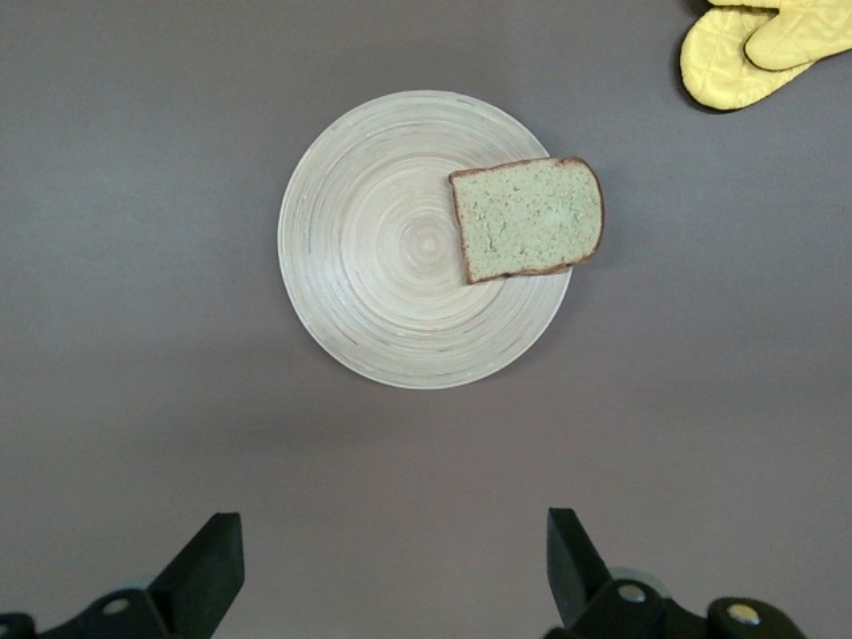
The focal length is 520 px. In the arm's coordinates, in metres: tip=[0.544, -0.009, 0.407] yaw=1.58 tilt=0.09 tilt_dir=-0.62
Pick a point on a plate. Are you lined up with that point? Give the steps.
Plate: pixel (380, 293)
Going straight down, the gripper lands at: (441, 322)
Gap right in the picture ≈ -0.065 m
Gap up in the picture ≈ 0.033 m
Picture right, in the arm's axes = (cos(yaw), sin(yaw)) = (cos(1.58), sin(1.58)) = (-0.009, 1.000)
Picture up, in the arm's axes = (-sin(yaw), cos(yaw)) = (-1.000, -0.009)
Move = gap right × picture right + gap up × picture up = -0.065 × (-0.009, 1.000) + 0.033 × (-1.000, -0.009) = (-0.032, -0.065) m
Target = tip + move = (0.544, -0.009) + (-0.032, -0.065) = (0.512, -0.074) m
Length of the move = √((-0.032)² + (-0.065)²) = 0.072 m
Lined up (within 0.02 m)? 0.072 ≥ 0.02, so no
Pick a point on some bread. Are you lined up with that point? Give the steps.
Bread: pixel (527, 213)
Going straight down, the gripper lands at: (441, 322)
Gap right in the picture ≈ 0.088 m
Gap up in the picture ≈ 0.112 m
Picture right, in the arm's axes = (cos(yaw), sin(yaw)) = (cos(1.58), sin(1.58)) = (-0.009, 1.000)
Picture up, in the arm's axes = (-sin(yaw), cos(yaw)) = (-1.000, -0.009)
Move = gap right × picture right + gap up × picture up = 0.088 × (-0.009, 1.000) + 0.112 × (-1.000, -0.009) = (-0.113, 0.087) m
Target = tip + move = (0.544, -0.009) + (-0.113, 0.087) = (0.431, 0.078) m
Length of the move = √((-0.113)² + 0.087²) = 0.143 m
Lined up (within 0.02 m)? 0.143 ≥ 0.02, so no
